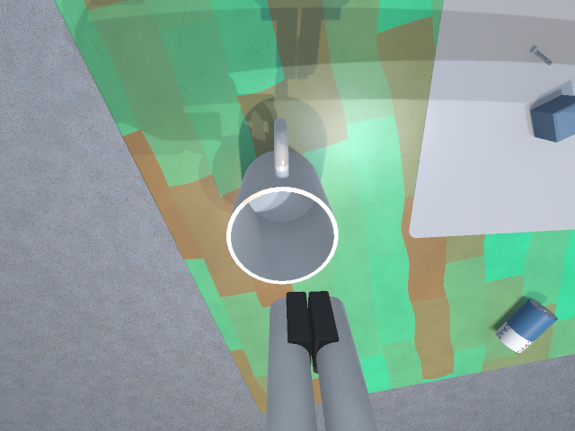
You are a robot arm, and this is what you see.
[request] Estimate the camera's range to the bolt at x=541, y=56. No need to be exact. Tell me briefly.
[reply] 25 centimeters or so.
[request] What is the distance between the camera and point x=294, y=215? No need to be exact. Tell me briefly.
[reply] Estimated at 31 centimeters.
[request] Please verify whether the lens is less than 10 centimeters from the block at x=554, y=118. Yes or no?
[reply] No
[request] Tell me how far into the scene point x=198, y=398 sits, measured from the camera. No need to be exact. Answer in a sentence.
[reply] I'd say 145 centimeters.
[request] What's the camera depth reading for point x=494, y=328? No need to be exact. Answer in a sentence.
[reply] The camera is 40 centimeters from point x=494, y=328.
